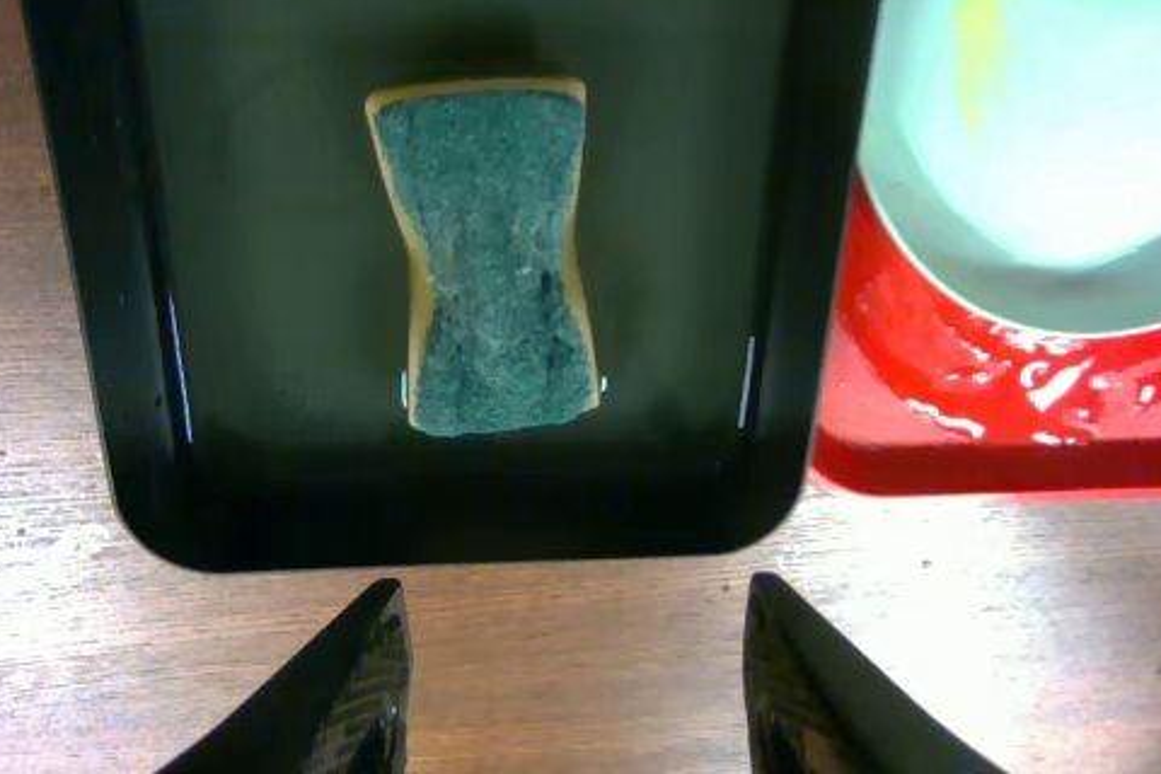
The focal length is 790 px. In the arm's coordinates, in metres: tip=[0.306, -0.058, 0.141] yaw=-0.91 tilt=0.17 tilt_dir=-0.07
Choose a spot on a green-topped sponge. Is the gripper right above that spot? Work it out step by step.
Green-topped sponge: pixel (497, 260)
Spot straight below the gripper: (529, 316)
Gap right in the picture: about -0.008 m
Gap up in the picture: about 0.015 m
Picture right, in the arm's axes = (cos(yaw), sin(yaw)) = (cos(-0.91), sin(-0.91)) = (0.614, -0.790)
Picture up, in the arm's axes = (-sin(yaw), cos(yaw)) = (0.790, 0.614)
Move = gap right * picture right + gap up * picture up = -0.008 * (0.614, -0.790) + 0.015 * (0.790, 0.614) = (0.007, 0.016) m
Goal = tip + move = (0.306, -0.058) + (0.007, 0.016) = (0.313, -0.042) m
Length of the move = sqrt(0.007^2 + 0.016^2) = 0.017 m
Lined up (within 0.02 m)? 0.017 < 0.02, so yes
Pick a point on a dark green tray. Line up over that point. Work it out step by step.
Dark green tray: pixel (95, 388)
Spot straight below the gripper: (529, 316)
Gap right in the picture: about -0.105 m
Gap up in the picture: about -0.012 m
Picture right, in the arm's axes = (cos(yaw), sin(yaw)) = (cos(-0.91), sin(-0.91)) = (0.614, -0.790)
Picture up, in the arm's axes = (-sin(yaw), cos(yaw)) = (0.790, 0.614)
Move = gap right * picture right + gap up * picture up = -0.105 * (0.614, -0.790) + (-0.012) * (0.790, 0.614) = (-0.074, 0.076) m
Goal = tip + move = (0.306, -0.058) + (-0.074, 0.076) = (0.232, 0.018) m
Length of the move = sqrt((-0.074)^2 + 0.076^2) = 0.106 m
Already lined up (within 0.02 m)? 0.106 >= 0.02, so no
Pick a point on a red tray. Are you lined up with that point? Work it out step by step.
Red tray: pixel (1065, 426)
Spot straight below the gripper: (529, 316)
Gap right in the picture: about 0.194 m
Gap up in the picture: about -0.056 m
Picture right, in the arm's axes = (cos(yaw), sin(yaw)) = (cos(-0.91), sin(-0.91)) = (0.614, -0.790)
Picture up, in the arm's axes = (-sin(yaw), cos(yaw)) = (0.790, 0.614)
Move = gap right * picture right + gap up * picture up = 0.194 * (0.614, -0.790) + (-0.056) * (0.790, 0.614) = (0.075, -0.188) m
Goal = tip + move = (0.306, -0.058) + (0.075, -0.188) = (0.381, -0.246) m
Length of the move = sqrt(0.075^2 + (-0.188)^2) = 0.202 m
Lined up (within 0.02 m)? 0.202 >= 0.02, so no
